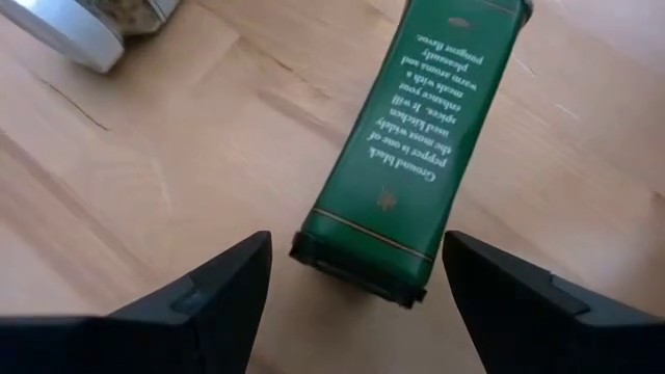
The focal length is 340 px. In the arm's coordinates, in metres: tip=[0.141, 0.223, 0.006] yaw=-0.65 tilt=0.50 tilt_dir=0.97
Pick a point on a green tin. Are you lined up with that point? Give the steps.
Green tin: at (368, 238)
Spot straight below the gripper: (362, 245)
Offset right in the picture ≈ -0.002 m
Offset up in the picture ≈ 0.002 m
Picture right, in the arm's axes = (cos(yaw), sin(yaw)) = (cos(-0.65), sin(-0.65)) = (0.796, -0.605)
Picture up, in the arm's axes = (-sin(yaw), cos(yaw)) = (0.605, 0.796)
Move = offset right × picture right + offset up × picture up = -0.002 × (0.796, -0.605) + 0.002 × (0.605, 0.796) = (0.000, 0.003) m
Target = tip + move = (0.141, 0.223) + (0.000, 0.003) = (0.141, 0.226) m
Length of the move = √(0.000² + 0.003²) = 0.003 m
Lined up (within 0.02 m)? 0.003 < 0.02, so yes
